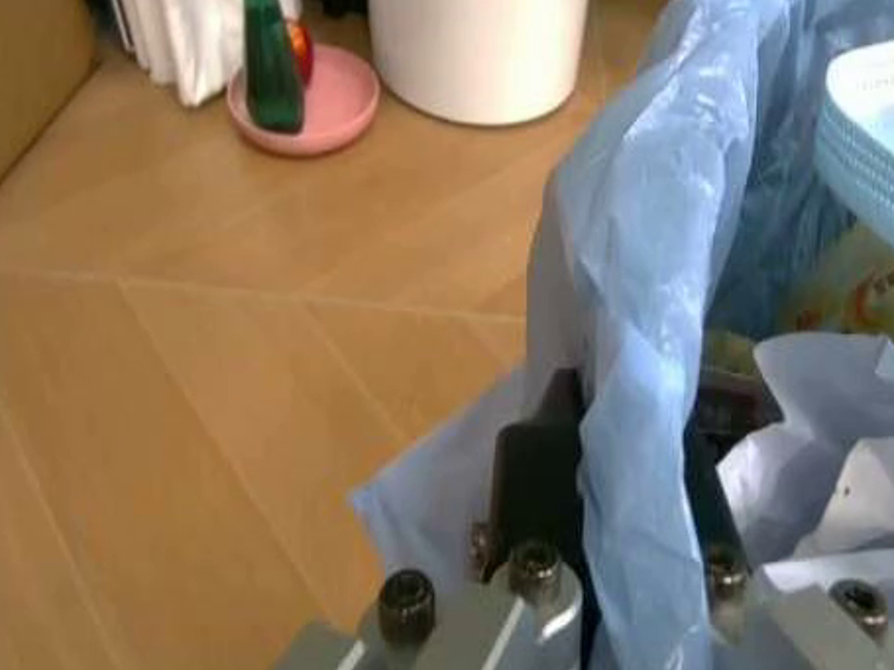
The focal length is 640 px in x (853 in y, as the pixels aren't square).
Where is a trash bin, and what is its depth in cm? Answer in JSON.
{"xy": [478, 12], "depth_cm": 85.4}
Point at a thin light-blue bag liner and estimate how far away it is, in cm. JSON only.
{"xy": [688, 209], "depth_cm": 10.1}
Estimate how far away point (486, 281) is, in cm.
78.1
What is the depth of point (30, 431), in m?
0.600
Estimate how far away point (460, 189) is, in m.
0.871
